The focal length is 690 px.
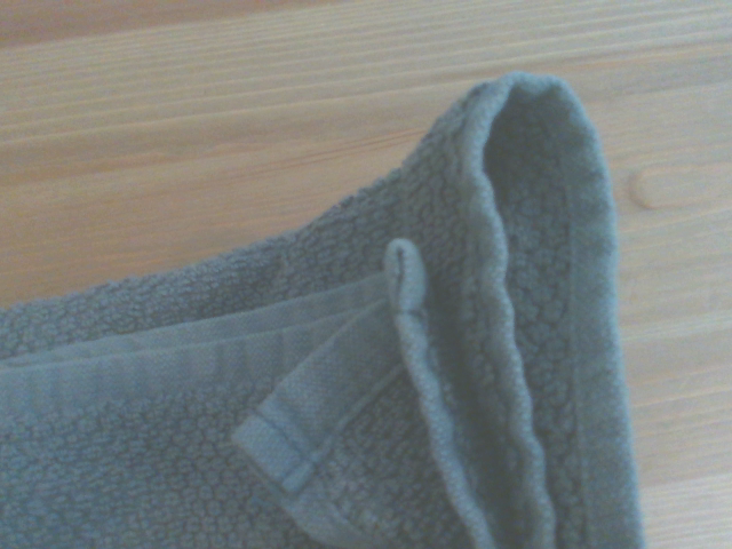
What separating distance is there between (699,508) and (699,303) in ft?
0.222

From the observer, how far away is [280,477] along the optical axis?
204mm

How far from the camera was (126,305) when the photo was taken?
231 mm

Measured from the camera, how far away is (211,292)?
0.755ft

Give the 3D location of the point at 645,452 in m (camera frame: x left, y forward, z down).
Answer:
(-0.092, 0.226, 0.055)

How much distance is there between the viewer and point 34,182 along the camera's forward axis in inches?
9.90

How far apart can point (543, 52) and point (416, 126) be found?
5.8 centimetres

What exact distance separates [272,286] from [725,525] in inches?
6.43

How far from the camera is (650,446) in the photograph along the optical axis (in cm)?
22.7

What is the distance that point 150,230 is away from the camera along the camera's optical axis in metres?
0.247

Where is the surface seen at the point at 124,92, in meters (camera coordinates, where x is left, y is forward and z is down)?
(0.090, 0.262, -0.072)

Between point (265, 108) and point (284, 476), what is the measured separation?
0.136m

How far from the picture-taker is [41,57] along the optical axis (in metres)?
0.266

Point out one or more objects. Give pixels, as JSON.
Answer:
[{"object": "towel", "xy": [458, 378]}]

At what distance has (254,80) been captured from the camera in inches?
10.37
